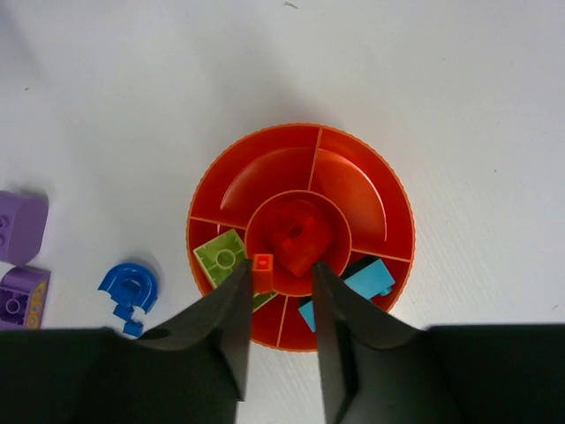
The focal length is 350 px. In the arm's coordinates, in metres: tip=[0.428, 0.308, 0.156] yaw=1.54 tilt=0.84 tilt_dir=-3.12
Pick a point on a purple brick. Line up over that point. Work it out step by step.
Purple brick: pixel (22, 211)
Where the gripper would land: (291, 244)
Gap right in the image ≈ -0.237 m
Gap up in the image ≈ 0.024 m
Image right, in the arm's axes = (cos(yaw), sin(yaw)) = (cos(1.54), sin(1.54)) = (0.031, 1.000)
Image up, in the arm's axes = (-sin(yaw), cos(yaw)) = (-1.000, 0.031)
Move = gap right × image right + gap up × image up = -0.237 × (0.031, 1.000) + 0.024 × (-1.000, 0.031) = (-0.031, -0.236) m
Goal = tip + move = (0.428, 0.308) + (-0.031, -0.236) = (0.397, 0.072) m
Distance to move = √((-0.031)² + (-0.236)²) = 0.238 m
Already lined up (within 0.02 m)? 0.238 ≥ 0.02, so no
